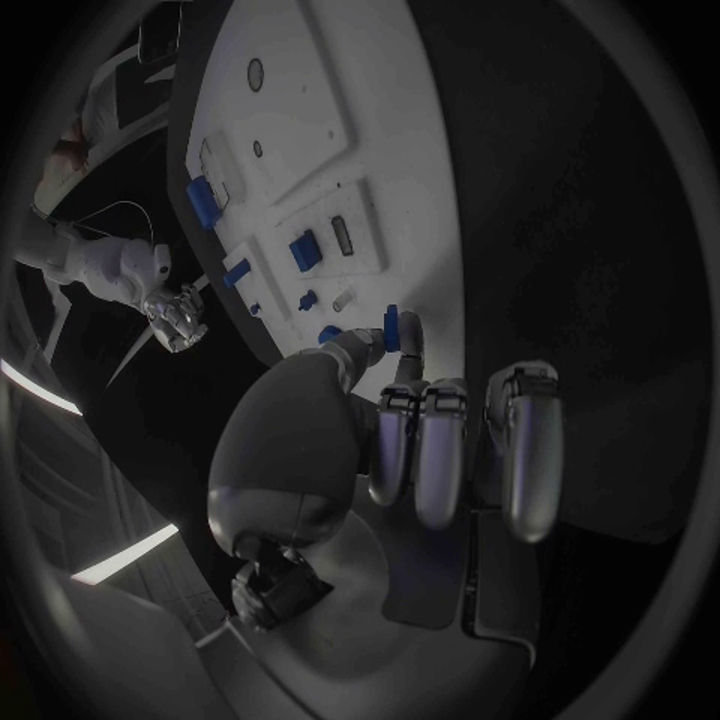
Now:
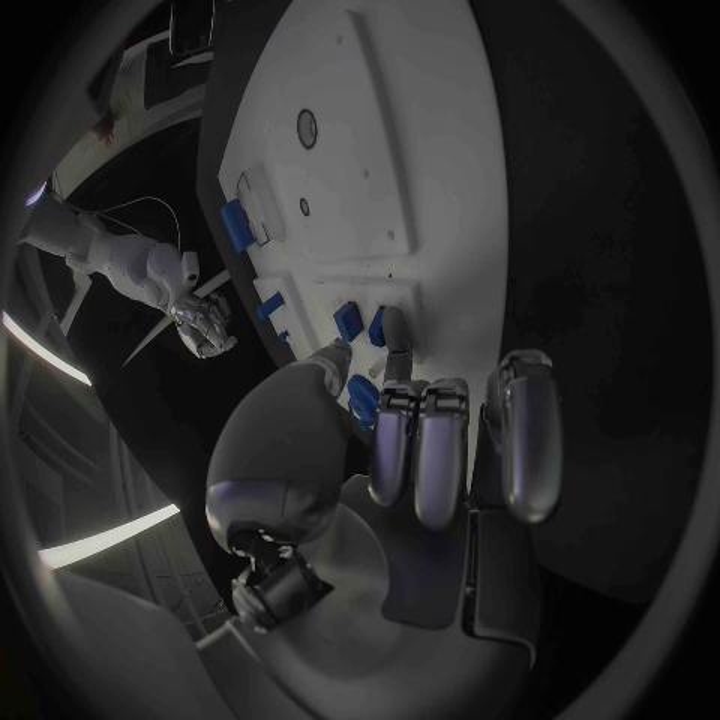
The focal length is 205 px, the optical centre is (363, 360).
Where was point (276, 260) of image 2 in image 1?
[241, 226]
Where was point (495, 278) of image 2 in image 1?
[437, 140]
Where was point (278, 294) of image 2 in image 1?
[244, 261]
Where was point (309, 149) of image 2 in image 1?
[258, 91]
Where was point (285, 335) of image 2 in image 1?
[256, 308]
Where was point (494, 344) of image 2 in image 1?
[452, 217]
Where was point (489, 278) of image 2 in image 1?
[431, 142]
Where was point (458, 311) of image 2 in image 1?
[408, 193]
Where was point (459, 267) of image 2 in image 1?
[400, 144]
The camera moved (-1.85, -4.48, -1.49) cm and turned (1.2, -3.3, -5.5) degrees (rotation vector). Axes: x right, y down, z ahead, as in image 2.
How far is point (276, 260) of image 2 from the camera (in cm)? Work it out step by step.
Same point in image 1: (241, 226)
Lens distortion: too large to triangulate
Depth by eye: about 24.9 cm
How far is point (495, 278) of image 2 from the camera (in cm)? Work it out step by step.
Same point in image 1: (437, 140)
Lens distortion: too large to triangulate
Depth by eye: about 8.5 cm
